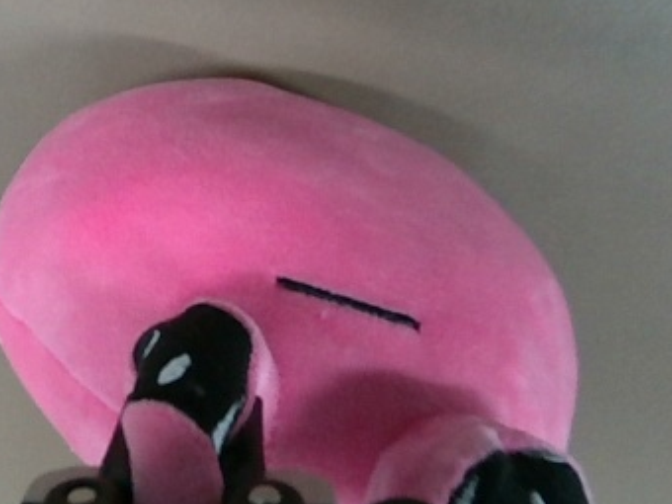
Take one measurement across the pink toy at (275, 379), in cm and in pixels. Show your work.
Actual size ≈ 13.9 cm
Endpoints: (55, 425), (568, 320)
Apparent size = √((568 − 55)² + (425 − 320)²) = 524 px
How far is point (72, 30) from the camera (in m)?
0.282
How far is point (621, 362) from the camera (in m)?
0.346
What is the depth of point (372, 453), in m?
0.174
